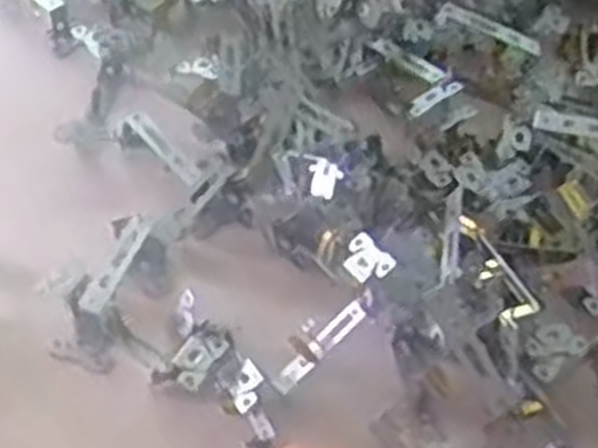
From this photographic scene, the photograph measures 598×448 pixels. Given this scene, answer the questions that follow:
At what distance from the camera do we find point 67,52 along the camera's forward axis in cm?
67.8

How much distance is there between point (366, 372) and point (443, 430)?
0.049 m

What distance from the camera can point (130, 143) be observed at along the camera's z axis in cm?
63.8

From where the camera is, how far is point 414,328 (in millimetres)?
554

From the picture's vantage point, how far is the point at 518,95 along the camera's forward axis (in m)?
0.672

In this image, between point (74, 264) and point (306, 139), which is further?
point (306, 139)

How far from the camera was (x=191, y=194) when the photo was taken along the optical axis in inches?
23.47

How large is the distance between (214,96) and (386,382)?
20.3 cm

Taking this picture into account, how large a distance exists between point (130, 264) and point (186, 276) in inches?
1.27

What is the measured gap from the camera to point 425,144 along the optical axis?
2.033 feet

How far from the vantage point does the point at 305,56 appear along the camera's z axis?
649mm

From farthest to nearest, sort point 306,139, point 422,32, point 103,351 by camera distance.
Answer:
point 422,32, point 306,139, point 103,351

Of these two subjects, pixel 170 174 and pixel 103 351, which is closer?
pixel 103 351

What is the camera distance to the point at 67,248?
1.839 feet

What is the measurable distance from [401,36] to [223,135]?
0.463ft

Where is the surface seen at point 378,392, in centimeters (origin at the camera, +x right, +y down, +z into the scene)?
(4.2, 8.9, 54.9)

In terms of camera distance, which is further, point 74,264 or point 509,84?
point 509,84

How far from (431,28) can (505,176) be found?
0.402 ft

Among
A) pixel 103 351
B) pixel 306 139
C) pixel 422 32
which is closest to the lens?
pixel 103 351

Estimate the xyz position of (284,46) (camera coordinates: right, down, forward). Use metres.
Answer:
(-0.009, -0.114, 0.645)

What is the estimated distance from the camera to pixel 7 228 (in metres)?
0.578

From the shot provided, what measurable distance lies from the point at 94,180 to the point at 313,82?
16.2 cm

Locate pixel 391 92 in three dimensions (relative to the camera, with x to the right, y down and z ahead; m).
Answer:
(0.060, -0.085, 0.661)
